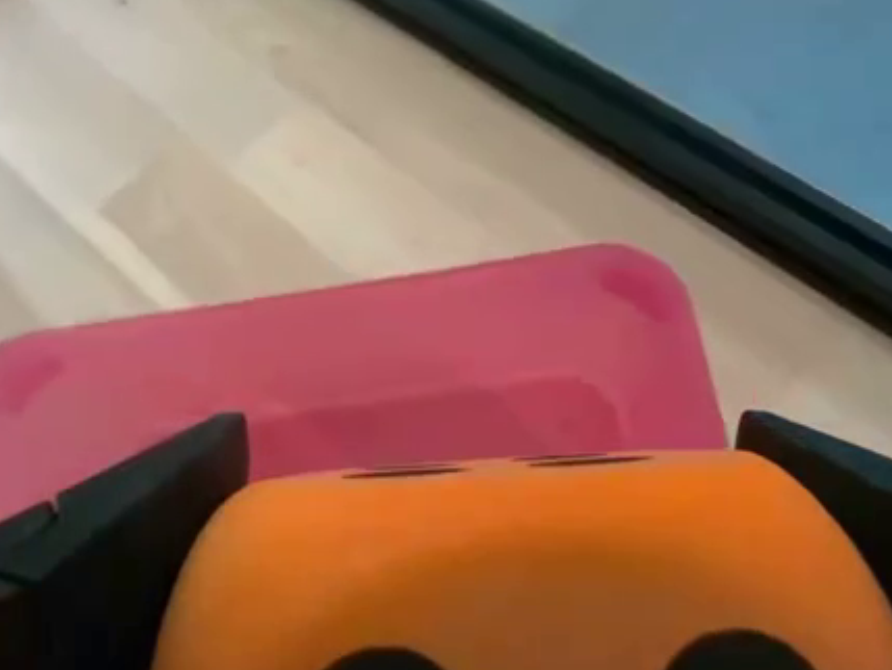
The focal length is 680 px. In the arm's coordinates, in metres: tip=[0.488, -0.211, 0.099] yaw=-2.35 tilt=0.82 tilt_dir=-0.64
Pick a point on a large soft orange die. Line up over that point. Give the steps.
Large soft orange die: pixel (502, 579)
Where the gripper would land: (526, 544)
Gap right in the image ≈ 0.001 m
Gap up in the image ≈ -0.024 m
Image right, in the arm's axes = (cos(yaw), sin(yaw)) = (cos(-2.35), sin(-2.35)) = (-0.703, -0.711)
Image up, in the arm's axes = (-sin(yaw), cos(yaw)) = (0.711, -0.703)
Move = gap right × image right + gap up × image up = 0.001 × (-0.703, -0.711) + (-0.024) × (0.711, -0.703) = (-0.018, 0.016) m
Target = tip + move = (0.488, -0.211) + (-0.018, 0.016) = (0.470, -0.195) m
Distance to move = √((-0.018)² + 0.016²) = 0.024 m
Lined up before moving (within 0.02 m)? 0.024 ≥ 0.02, so no
